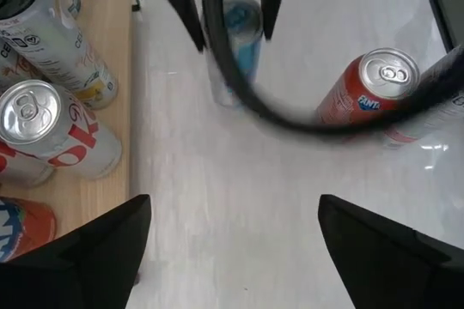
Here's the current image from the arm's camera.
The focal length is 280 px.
Question: Quick one: is the silver lid at (388, 69) under 10 cm wide? (Y/N)
Answer: Y

Question: From where this photo was taken, how far away is the silver lid at (388, 69)?
Answer: 25 cm

Question: In the actual world, the silver-topped can at (46, 125) is how far from the silver lid at (388, 69)?
Answer: 30 cm

